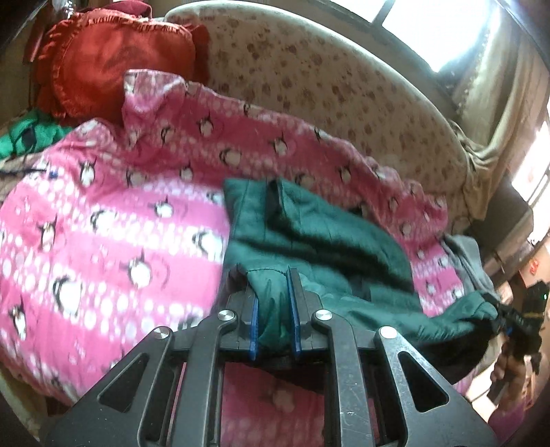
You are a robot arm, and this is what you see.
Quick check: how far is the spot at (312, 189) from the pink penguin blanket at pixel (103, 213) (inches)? About 18 in.
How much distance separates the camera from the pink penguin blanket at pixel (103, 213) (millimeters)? About 276 mm.
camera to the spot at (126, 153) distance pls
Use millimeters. About 343 mm.
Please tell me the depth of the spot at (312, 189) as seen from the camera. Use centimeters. About 53 cm.
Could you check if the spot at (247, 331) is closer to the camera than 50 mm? Nope.
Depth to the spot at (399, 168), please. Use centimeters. About 58 cm.
